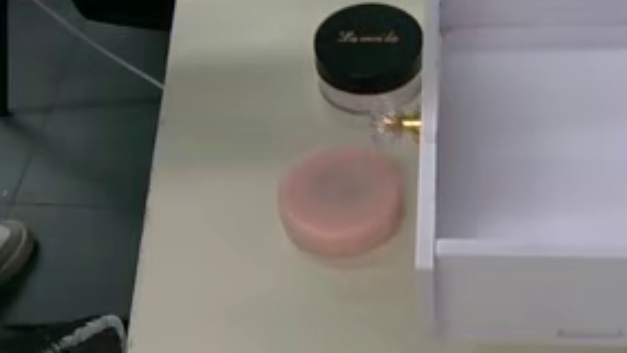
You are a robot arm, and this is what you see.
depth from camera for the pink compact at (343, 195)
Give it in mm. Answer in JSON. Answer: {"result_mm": 368}
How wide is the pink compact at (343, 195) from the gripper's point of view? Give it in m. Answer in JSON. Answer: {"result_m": 0.051}
